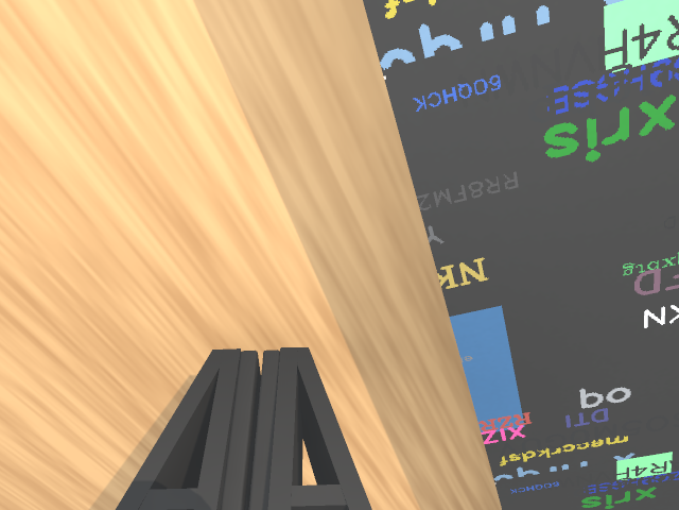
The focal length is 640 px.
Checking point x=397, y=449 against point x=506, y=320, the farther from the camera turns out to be point x=397, y=449.
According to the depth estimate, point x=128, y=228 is 7.9 cm from the camera.
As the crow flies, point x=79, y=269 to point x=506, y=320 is 5.5 cm.
